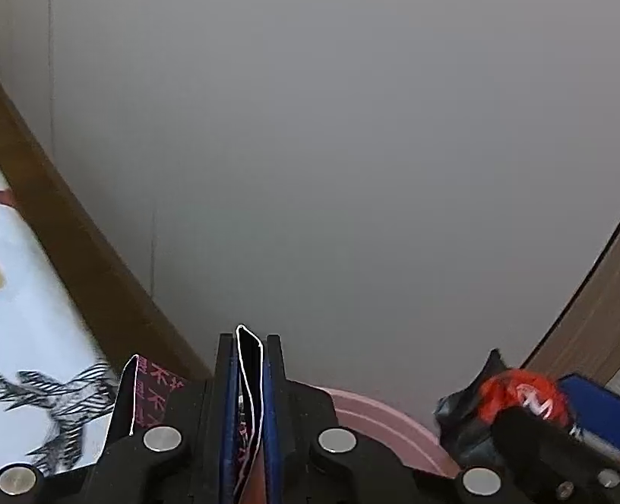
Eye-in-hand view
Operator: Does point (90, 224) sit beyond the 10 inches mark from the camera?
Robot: yes
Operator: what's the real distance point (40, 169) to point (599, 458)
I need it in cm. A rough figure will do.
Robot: Around 112 centimeters.
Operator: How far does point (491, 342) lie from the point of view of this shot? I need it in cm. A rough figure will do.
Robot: About 29 centimeters from the camera.
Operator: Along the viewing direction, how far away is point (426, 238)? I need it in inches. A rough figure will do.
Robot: I'd say 12 inches.
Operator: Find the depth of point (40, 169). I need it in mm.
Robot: 942 millimeters or so.
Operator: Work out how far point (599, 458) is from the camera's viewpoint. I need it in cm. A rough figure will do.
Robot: Roughly 11 centimeters.
